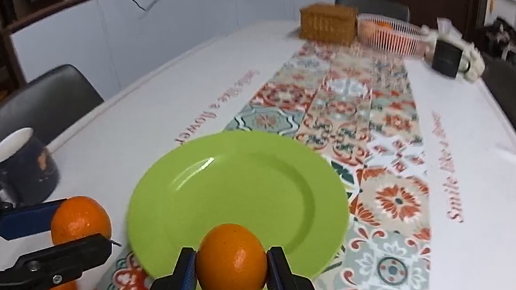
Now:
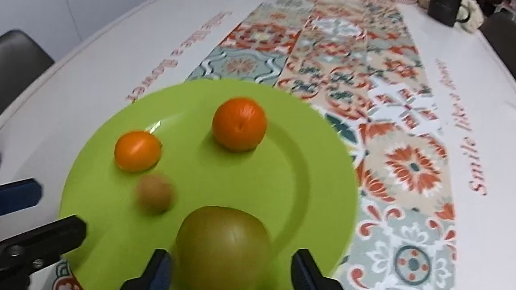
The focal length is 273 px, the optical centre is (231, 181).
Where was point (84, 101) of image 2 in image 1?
[137, 138]
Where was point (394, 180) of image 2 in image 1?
[381, 210]
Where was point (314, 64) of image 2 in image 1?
[325, 121]
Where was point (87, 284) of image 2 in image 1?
[149, 270]
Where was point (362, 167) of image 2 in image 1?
[356, 201]
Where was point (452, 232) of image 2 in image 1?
[428, 249]
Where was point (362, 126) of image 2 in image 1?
[359, 171]
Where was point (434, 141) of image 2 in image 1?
[419, 181]
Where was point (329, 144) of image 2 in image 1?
[331, 183]
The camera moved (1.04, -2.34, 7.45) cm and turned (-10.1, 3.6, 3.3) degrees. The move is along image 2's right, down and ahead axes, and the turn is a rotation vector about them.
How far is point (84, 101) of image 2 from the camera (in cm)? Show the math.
Same point in image 1: (137, 138)
Lens distortion: too large to triangulate
Depth by eye: about 29.1 cm
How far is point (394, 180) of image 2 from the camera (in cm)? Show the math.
Same point in image 1: (381, 210)
Lens distortion: too large to triangulate
Depth by eye: about 19.4 cm
